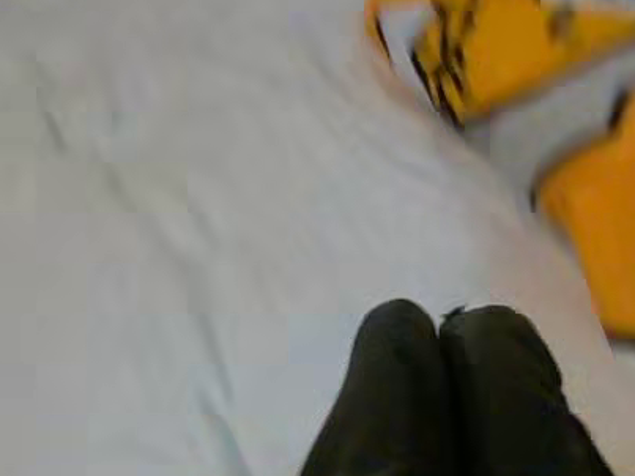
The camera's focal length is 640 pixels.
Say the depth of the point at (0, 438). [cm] 37.4
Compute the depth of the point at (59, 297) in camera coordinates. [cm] 43.9
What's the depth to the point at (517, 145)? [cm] 27.8
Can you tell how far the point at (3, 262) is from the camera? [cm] 49.7
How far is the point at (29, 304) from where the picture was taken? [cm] 44.7
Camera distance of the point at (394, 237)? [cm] 33.9
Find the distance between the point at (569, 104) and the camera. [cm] 25.7
